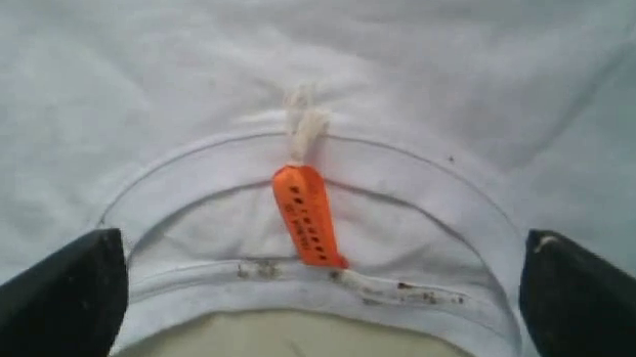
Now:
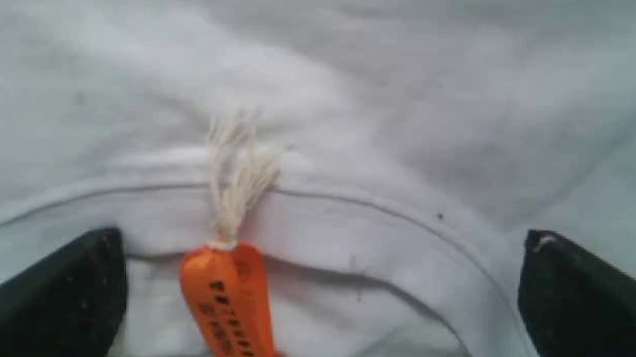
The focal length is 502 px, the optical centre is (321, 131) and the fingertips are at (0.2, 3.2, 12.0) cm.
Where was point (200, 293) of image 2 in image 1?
[284, 195]
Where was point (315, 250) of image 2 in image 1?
[359, 178]
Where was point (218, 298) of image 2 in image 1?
[296, 199]
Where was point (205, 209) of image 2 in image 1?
[285, 148]
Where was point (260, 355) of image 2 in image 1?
[328, 252]
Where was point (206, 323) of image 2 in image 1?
[290, 221]
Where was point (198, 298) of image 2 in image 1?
[283, 200]
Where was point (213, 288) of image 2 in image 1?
[292, 191]
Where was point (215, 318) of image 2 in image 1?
[295, 217]
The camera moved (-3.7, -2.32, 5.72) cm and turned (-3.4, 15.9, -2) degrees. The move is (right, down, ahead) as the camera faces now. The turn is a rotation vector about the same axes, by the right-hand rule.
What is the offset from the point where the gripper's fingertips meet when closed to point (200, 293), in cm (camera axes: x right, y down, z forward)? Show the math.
Match in image 1: (284, 195)
Lens distortion: small
Without the rotation = (284, 195) rotated by (3.4, -15.9, 2) degrees = (136, 164)
Shift in y = 164 − 293 = -129 px
Pixels from centre = 164 − 131 = 33 px
Depth = (focal length × move down − pixels from centre × move ahead) / shift = (502 × (-2.32) − 33 × 5.72) / (-129) = (-1164.64 − 188.76) / (-129) = -1353.4 / (-129) = 10.5 cm
Right of the camera = (x − centre x) × depth / focal length = (200 − 321) × 10.5 / 502 = -2.5 cm
Down from the camera = (y − centre y) × depth / focal length = (293 − 131) × 10.5 / 502 = 3.4 cm
From the fingertips = (right, down, depth) − fingertips = (-2.5, 3.4, 10.5) − (0.2, 3.2, 12.0) = (-2.7, 0.2, -1.5) cm
Would closing now pinch that exact spot? maybe
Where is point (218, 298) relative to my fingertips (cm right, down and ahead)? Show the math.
Match in image 1: (296, 199)
Lens distortion: small
Without the rotation = (296, 199) rotated by (3.4, -15.9, 2) degrees = (149, 168)
Shift in y = 168 − 298 = -130 px
Pixels from centre = 168 − 131 = 37 px
Depth = (focal length × move down − pixels from centre × move ahead) / shift = (502 × (-2.32) − 37 × 5.72) / (-130) = (-1164.64 − 211.64) / (-130) = -1376.28 / (-130) = 10.6 cm
Right of the camera = (x − centre x) × depth / focal length = (218 − 321) × 10.6 / 502 = -2.2 cm
Down from the camera = (y − centre y) × depth / focal length = (298 − 131) × 10.6 / 502 = 3.5 cm
From the fingertips = (right, down, depth) − fingertips = (-2.2, 3.5, 10.6) − (0.2, 3.2, 12.0) = (-2.4, 0.3, -1.4) cm
Would closing now pinch that exact spot? maybe
